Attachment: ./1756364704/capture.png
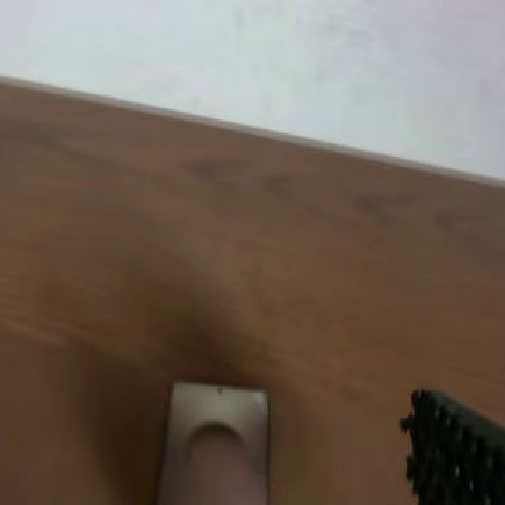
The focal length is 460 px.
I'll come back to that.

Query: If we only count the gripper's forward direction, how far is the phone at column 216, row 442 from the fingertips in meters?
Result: Around 0.167 m.
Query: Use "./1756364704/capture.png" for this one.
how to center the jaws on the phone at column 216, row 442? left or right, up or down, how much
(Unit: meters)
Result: Right by 0.005 m and down by 0.198 m.
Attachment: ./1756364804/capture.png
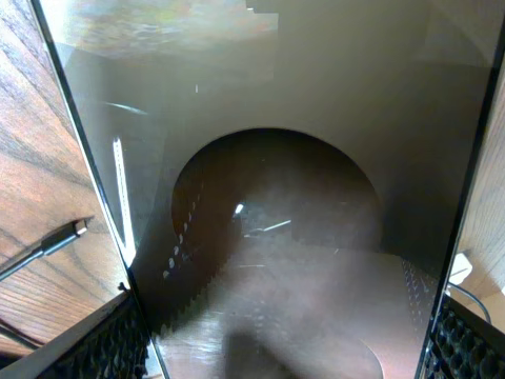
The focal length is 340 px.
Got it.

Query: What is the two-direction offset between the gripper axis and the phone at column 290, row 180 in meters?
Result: Right by 0.000 m and up by 0.041 m.
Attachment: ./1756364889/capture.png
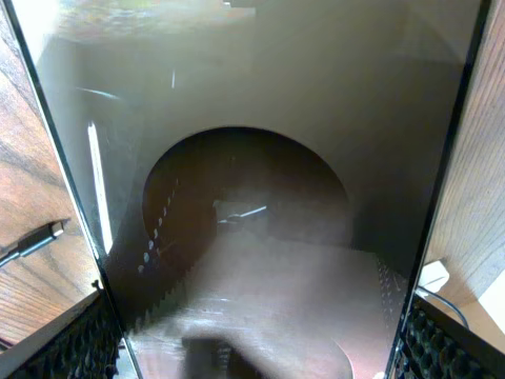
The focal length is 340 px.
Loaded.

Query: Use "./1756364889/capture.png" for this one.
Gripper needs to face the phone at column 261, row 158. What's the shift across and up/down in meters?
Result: Right by 0.000 m and up by 0.044 m.
